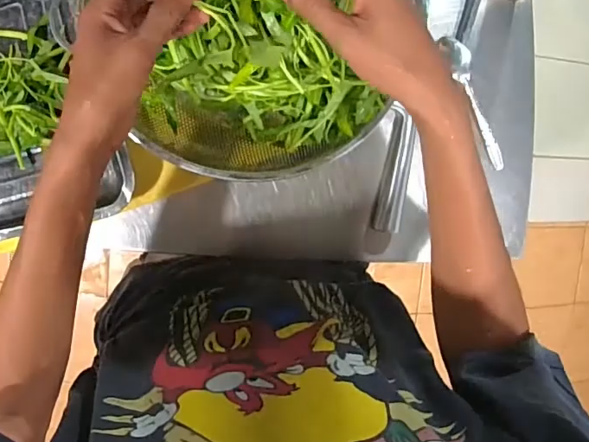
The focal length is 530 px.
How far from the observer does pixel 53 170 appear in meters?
0.313

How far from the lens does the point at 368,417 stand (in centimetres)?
32.3

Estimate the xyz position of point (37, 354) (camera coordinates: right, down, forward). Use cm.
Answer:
(-18.0, 10.3, 34.5)

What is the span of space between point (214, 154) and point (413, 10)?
277mm

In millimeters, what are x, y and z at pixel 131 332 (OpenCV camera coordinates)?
(-146, 107, 472)

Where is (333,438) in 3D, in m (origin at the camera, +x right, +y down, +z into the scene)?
(0.027, 0.130, 0.298)

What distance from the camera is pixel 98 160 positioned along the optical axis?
0.330 m

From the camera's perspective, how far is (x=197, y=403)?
0.340 metres

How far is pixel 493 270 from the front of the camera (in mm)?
366

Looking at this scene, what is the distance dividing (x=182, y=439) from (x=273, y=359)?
111 millimetres

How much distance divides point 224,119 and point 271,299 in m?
0.191

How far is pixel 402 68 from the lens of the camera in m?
0.312

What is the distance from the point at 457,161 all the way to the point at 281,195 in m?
0.267

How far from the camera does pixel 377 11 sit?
0.307 m

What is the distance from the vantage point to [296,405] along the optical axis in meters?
0.336

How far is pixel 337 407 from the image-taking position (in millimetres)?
332
